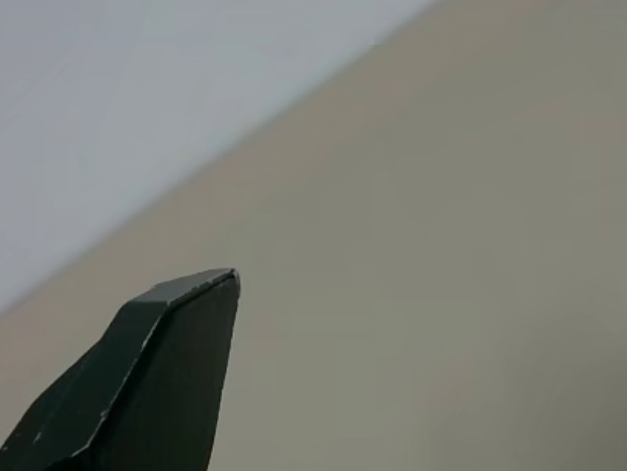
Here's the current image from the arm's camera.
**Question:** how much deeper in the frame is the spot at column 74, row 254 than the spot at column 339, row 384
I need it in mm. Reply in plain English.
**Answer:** Subtracting the depth of the spot at column 339, row 384 from that of the spot at column 74, row 254 gives 335 millimetres.

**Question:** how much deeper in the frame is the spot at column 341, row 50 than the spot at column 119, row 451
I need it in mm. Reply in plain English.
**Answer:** Subtracting the depth of the spot at column 119, row 451 from that of the spot at column 341, row 50 gives 584 millimetres.

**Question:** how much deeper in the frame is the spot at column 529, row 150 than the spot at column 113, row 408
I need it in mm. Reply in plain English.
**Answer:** Subtracting the depth of the spot at column 113, row 408 from that of the spot at column 529, row 150 gives 277 millimetres.

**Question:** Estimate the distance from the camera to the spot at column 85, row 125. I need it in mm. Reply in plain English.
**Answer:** Measured from the camera, the spot at column 85, row 125 is 613 millimetres away.

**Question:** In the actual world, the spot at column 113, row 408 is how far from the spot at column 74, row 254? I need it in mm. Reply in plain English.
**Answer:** A straight line from the spot at column 113, row 408 to the spot at column 74, row 254 would be 590 millimetres long.

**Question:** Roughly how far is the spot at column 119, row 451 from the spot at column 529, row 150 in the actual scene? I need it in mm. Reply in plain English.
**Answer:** The distance separating the spot at column 119, row 451 and the spot at column 529, row 150 is roughly 322 millimetres.

